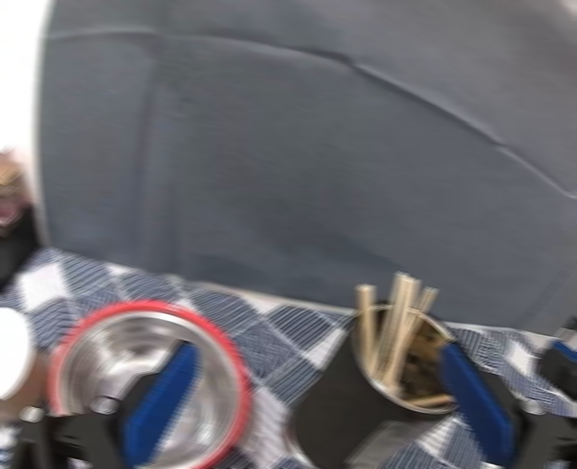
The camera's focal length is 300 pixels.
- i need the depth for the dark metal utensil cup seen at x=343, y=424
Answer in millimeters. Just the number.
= 174
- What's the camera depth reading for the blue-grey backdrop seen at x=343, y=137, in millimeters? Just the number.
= 295
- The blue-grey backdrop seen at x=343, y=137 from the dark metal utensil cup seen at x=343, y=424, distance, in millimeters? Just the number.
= 262
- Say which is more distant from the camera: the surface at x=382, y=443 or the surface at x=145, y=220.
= surface at x=145, y=220
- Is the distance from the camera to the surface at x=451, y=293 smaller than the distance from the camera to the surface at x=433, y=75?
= nope
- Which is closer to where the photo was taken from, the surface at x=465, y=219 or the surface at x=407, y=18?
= surface at x=407, y=18
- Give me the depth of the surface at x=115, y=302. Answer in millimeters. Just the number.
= 326
